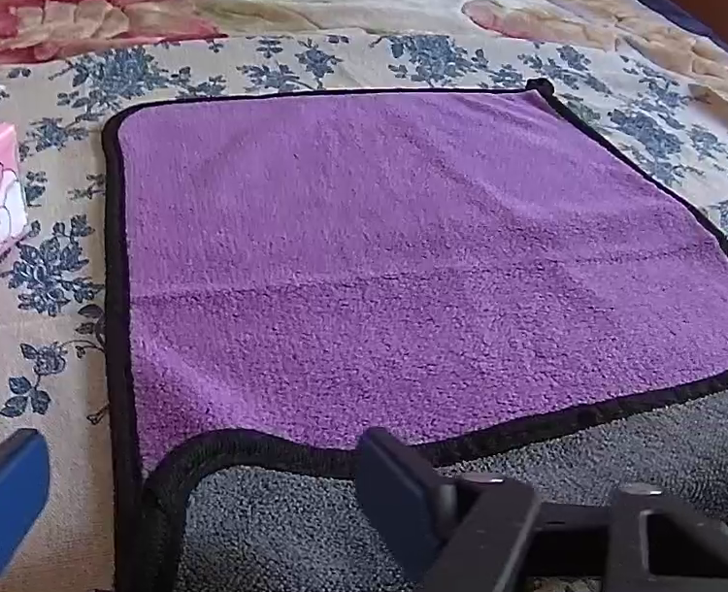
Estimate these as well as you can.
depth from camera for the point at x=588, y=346 25.6 cm
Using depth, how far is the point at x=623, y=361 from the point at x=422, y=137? 17.9 cm
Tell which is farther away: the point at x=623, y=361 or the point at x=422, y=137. the point at x=422, y=137
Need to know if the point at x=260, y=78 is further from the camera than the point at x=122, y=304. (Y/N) Y
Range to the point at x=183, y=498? 15.2 cm
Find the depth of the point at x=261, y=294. 25.5 cm
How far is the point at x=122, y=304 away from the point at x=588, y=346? 16.7 cm
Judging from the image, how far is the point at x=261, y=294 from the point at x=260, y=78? 23.4 cm
